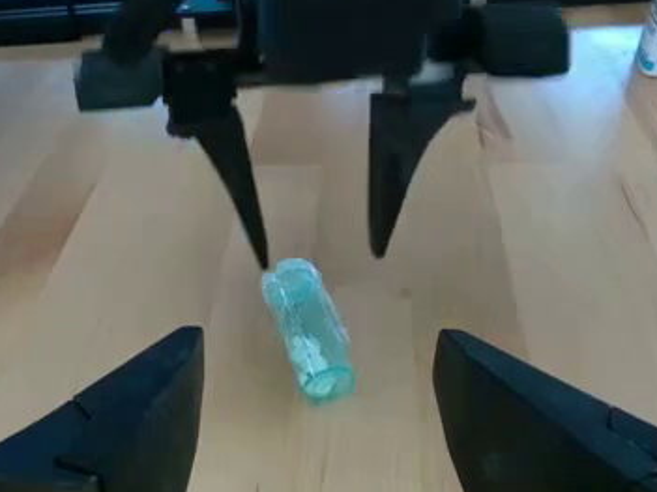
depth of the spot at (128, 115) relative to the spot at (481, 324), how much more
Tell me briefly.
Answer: Something like 14.8 cm.
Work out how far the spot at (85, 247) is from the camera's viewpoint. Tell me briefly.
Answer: Its depth is about 32.6 cm.
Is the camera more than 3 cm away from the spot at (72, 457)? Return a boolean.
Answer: True
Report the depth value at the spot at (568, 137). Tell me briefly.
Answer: Approximately 37.7 cm.
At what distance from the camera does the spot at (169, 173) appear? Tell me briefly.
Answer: Approximately 37.4 cm.
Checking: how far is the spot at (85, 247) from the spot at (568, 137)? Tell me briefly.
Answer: It comes to 29.0 cm.
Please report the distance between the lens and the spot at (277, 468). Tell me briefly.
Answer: It's 23.1 cm away.
